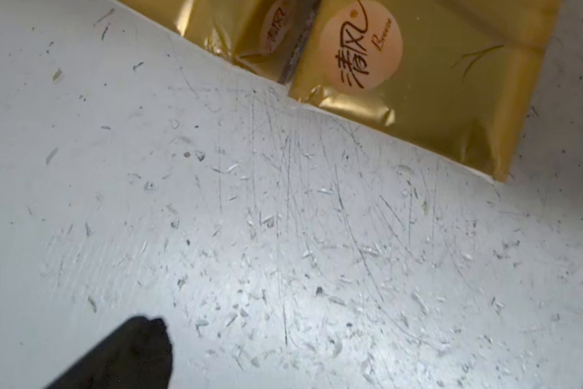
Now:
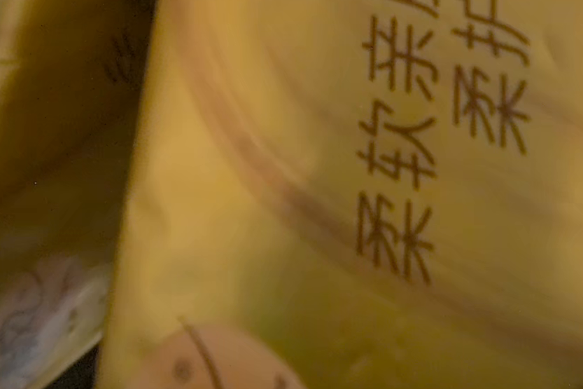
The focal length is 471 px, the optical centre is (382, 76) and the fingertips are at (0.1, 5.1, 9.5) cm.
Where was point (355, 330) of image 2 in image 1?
[419, 8]
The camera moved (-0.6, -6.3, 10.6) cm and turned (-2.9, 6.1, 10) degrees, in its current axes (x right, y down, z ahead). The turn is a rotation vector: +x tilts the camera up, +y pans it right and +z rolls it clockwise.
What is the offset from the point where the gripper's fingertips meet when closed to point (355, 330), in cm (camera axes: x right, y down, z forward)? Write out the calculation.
In image 1: (419, 8)
Lens distortion: small
With the camera's turn undone = (419, 8) rotated by (2.9, -6.1, -10) degrees = (355, -17)
Parallax in y = -17 − 330 = -347 px
Pixels from centre = -17 − 76 = -93 px
Depth = (focal length × move down − pixels from centre × move ahead) / parallax = (471 × (-6.3) − (-93) × 10.6) / (-347) = (-2967.3 − (-985.8)) / (-347) = -1981.5 / (-347) = 5.7 cm
Right of the camera ≈ -0.3 cm
Down from the camera ≈ 2.9 cm
From the fingertips = (right, down, depth) − fingertips = (-0.3, 2.9, 5.7) − (0.1, 5.1, 9.5) = (-0.4, -2.2, -3.8) cm
Would the fingertips close on that exact spot? no
